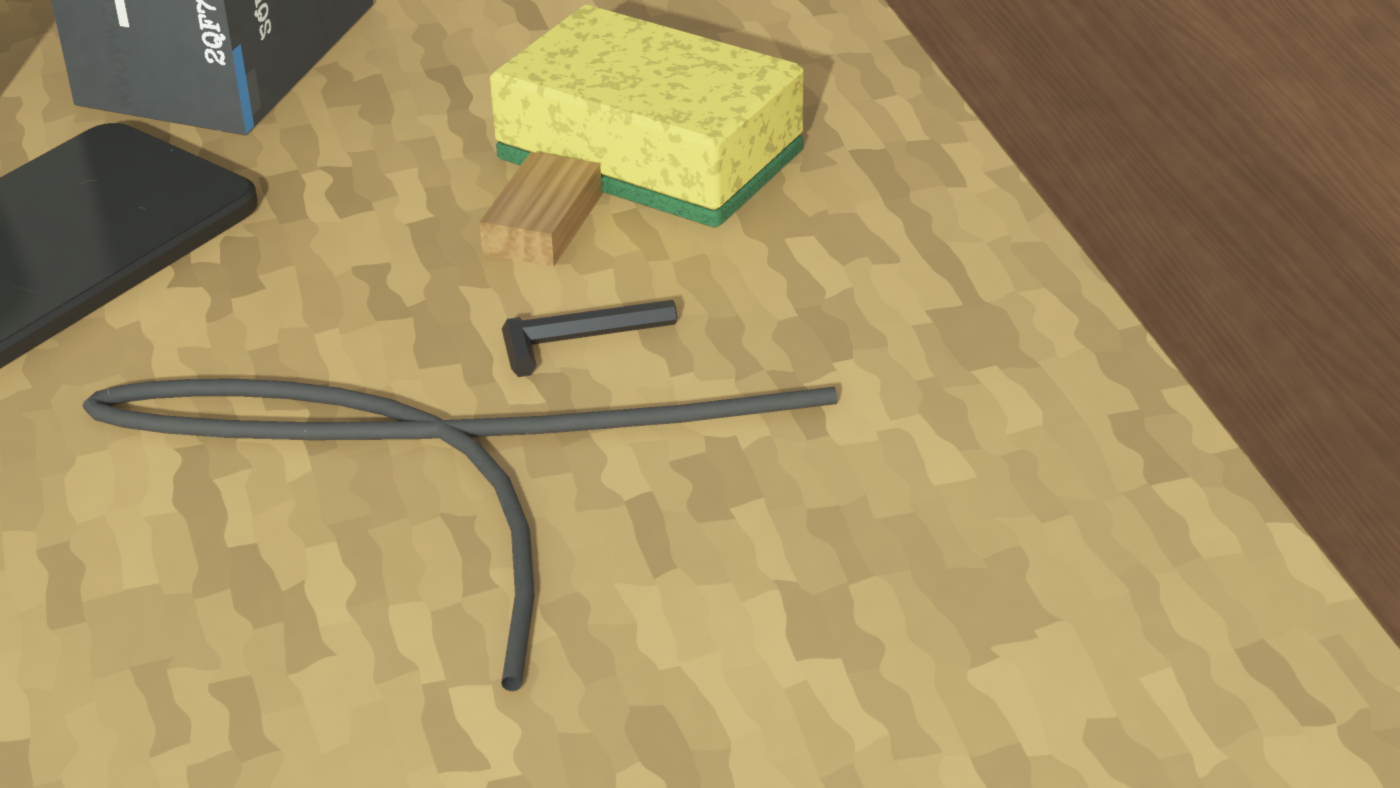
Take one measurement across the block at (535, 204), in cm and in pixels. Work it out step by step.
True size ~ 2.7 cm
Edges: (506, 185), (576, 232)
Size in the image = sqrt((576 - 506)**2 + (232 - 185)**2) = 84 px
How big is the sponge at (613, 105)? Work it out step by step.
True size ~ 10.0 cm
Edges: (494, 72), (794, 156)
Size in the image = sqrt((794 - 494)**2 + (156 - 72)**2) = 312 px
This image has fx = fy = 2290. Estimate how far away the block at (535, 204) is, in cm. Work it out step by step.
Depth = focal length * true size / size in the image = 2290 * 2.7 / 84 = 73.6 cm
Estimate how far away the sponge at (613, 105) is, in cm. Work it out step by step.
Depth = focal length * true size / size in the image = 2290 * 10.0 / 312 = 73.4 cm
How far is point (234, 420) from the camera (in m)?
0.639
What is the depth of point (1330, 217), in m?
2.225
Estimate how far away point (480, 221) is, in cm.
70.3
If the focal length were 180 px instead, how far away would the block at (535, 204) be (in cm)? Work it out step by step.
Depth = focal length * true size / size in the image = 180 * 2.7 / 84 = 5.8 cm
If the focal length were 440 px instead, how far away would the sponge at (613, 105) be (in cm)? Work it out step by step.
Depth = focal length * true size / size in the image = 440 * 10.0 / 312 = 14.1 cm
